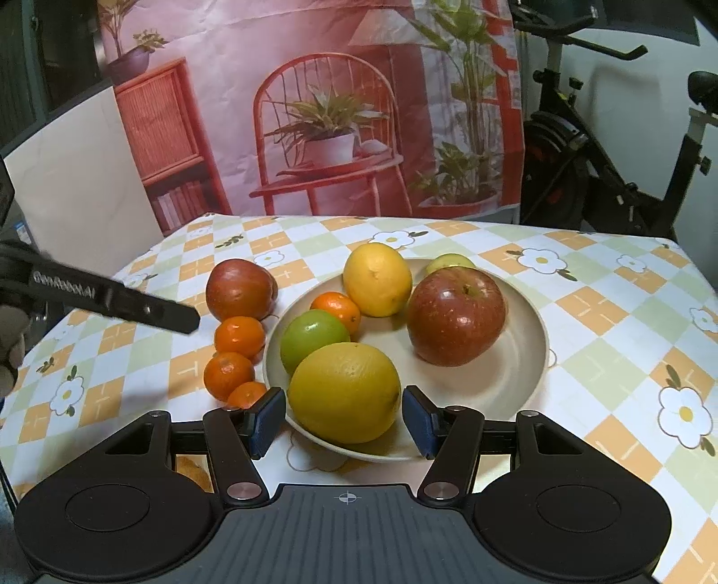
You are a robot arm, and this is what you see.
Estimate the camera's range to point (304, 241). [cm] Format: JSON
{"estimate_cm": 43.9}
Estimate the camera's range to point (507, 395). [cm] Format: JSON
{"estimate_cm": 18.5}
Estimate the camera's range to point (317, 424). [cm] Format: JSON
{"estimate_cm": 16.2}
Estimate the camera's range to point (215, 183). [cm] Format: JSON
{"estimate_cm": 80.3}
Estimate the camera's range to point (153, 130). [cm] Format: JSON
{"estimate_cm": 66.5}
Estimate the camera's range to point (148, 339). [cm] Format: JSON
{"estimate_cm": 31.9}
